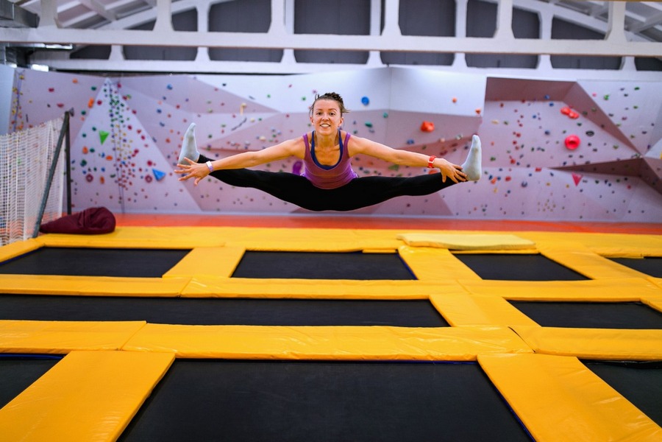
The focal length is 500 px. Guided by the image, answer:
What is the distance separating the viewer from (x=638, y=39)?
866 centimetres

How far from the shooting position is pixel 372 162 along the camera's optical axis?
6992 millimetres

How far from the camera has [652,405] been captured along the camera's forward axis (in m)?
2.02

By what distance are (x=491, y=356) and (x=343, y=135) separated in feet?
4.47

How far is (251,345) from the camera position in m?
2.43

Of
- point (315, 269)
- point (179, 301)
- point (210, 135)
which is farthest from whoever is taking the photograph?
point (210, 135)

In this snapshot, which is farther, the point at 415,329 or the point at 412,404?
the point at 415,329

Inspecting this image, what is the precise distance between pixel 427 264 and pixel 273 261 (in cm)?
130

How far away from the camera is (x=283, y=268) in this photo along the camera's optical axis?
13.2 ft

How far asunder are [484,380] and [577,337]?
0.75m

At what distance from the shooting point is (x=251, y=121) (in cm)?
680

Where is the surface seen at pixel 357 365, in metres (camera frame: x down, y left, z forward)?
(0.68, -0.12, 2.34)

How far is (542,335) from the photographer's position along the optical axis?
2.59 metres

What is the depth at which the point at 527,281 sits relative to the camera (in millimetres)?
3750

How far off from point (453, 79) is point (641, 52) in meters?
2.09

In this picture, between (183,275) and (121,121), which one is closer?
(183,275)

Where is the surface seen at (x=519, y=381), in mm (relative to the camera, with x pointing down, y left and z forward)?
(684, -803, 2115)

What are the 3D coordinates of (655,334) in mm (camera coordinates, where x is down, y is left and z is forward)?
(610, -1751, 2686)

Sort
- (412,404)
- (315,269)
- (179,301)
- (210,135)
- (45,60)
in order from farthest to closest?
(45,60) > (210,135) > (315,269) > (179,301) > (412,404)

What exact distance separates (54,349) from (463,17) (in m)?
8.17

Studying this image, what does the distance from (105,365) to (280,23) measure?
12.9 ft

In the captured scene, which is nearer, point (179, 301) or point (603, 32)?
point (179, 301)

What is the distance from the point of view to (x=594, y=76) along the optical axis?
8281 mm
